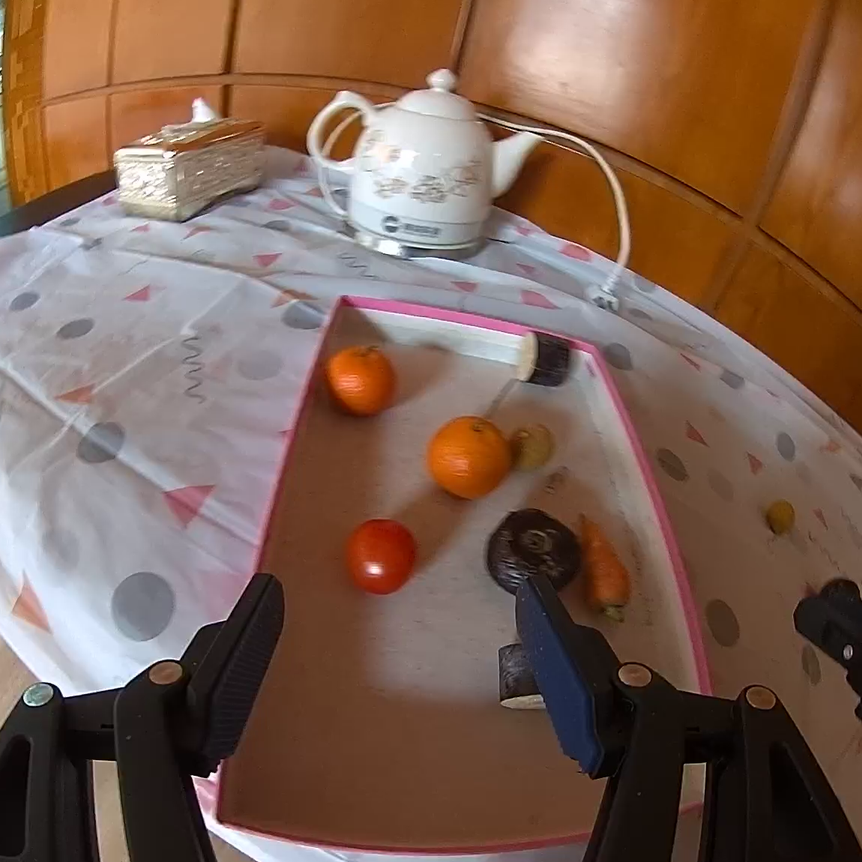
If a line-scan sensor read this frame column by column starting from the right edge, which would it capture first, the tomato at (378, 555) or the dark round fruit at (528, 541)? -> the dark round fruit
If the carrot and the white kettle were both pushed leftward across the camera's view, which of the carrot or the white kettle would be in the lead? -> the white kettle
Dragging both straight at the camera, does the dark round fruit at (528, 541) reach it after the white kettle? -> no
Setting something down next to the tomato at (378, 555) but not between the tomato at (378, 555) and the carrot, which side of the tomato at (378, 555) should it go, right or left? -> left
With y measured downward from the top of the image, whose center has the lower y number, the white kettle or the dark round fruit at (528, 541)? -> the white kettle
